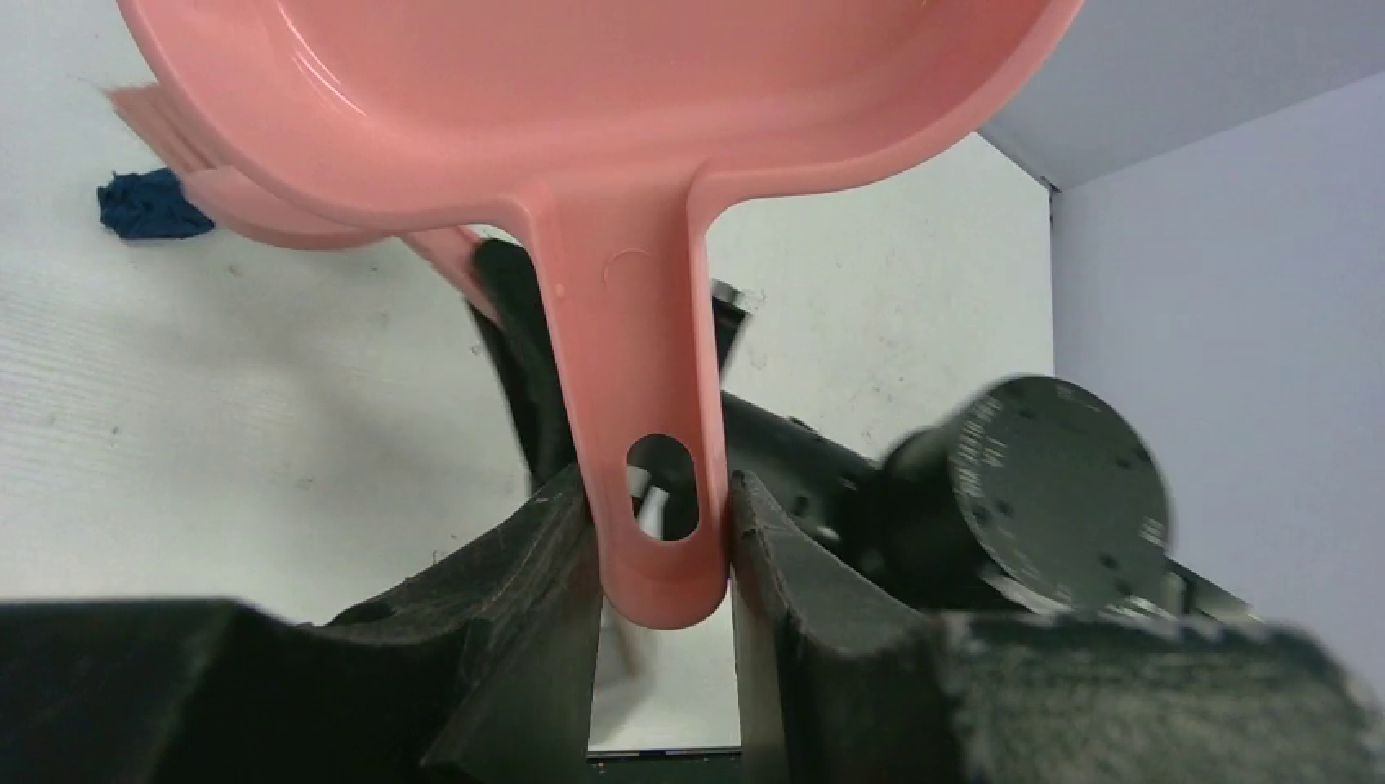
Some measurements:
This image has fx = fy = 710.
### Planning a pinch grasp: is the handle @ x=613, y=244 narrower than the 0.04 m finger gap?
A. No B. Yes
B

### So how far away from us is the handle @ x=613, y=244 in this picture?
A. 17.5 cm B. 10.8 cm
B

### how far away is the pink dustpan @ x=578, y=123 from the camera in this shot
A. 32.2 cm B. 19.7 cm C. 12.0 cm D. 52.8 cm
C

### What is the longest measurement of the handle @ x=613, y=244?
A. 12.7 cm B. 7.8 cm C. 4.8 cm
B

